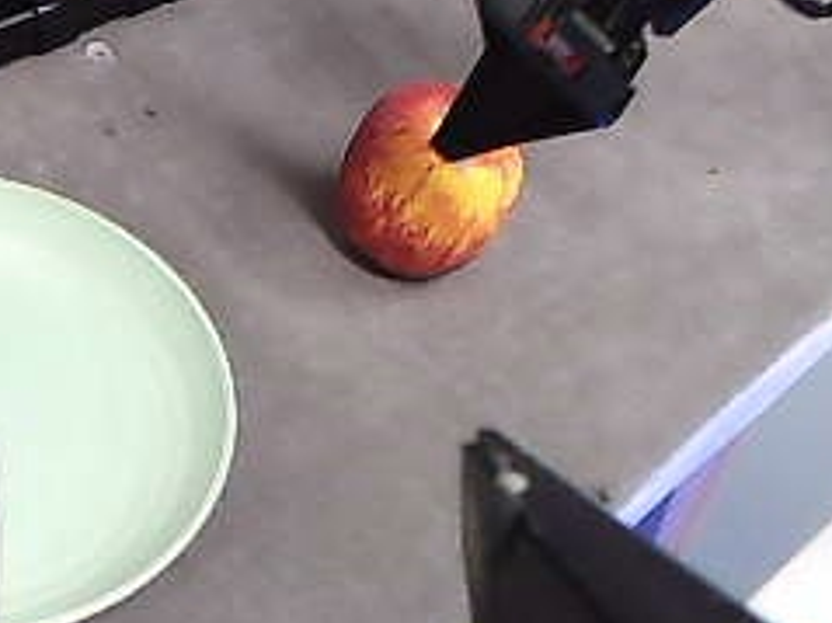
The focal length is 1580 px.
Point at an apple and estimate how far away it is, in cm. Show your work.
Pixel: (419, 210)
Endpoints: (361, 123), (484, 246)
Apparent size = √((484 − 361)² + (246 − 123)²) = 174 px
Physical size ≈ 6.9 cm
Distance from the camera = focal length × physical size ÷ apparent size = 1580 × 6.9 ÷ 174 = 62.7 cm
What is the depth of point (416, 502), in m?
0.565
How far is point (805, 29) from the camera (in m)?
0.862
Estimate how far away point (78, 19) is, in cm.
71.4
